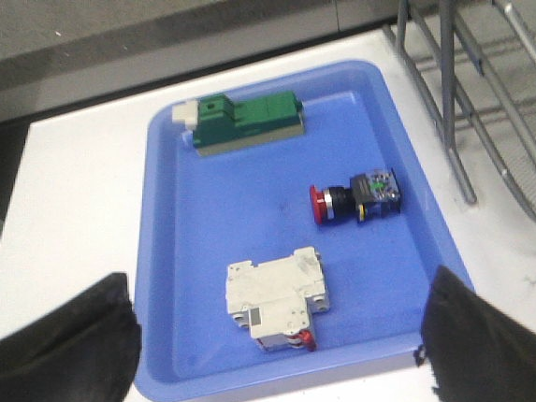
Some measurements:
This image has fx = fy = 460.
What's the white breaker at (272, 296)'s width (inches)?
2.9 in

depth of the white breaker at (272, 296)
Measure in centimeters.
34.7 cm

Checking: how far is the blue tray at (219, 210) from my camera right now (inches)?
17.8 in

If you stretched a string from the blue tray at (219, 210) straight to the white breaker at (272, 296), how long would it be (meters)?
0.136 m

